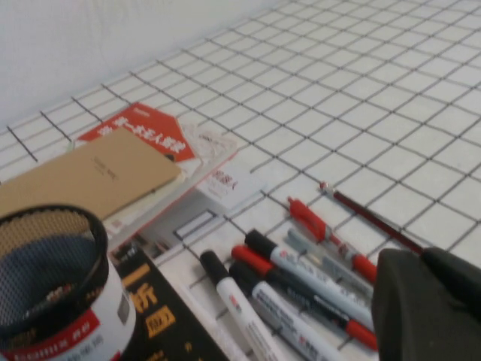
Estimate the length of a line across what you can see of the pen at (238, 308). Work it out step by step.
Actual span ~ 1.5 cm
Endpoints: (231, 313), (248, 303)
Span in pixels = sqrt((248 - 231)**2 + (313 - 303)**2) = 20 px
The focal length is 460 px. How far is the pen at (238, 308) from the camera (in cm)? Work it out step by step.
Depth = focal length * actual span / span in pixels = 460 * 1.5 / 20 = 34.5 cm
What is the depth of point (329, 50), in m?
0.660
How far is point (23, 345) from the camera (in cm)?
21.9
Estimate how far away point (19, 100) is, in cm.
62.7
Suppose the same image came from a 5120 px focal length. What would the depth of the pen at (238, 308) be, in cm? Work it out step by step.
Depth = focal length * actual span / span in pixels = 5120 * 1.5 / 20 = 384.0 cm
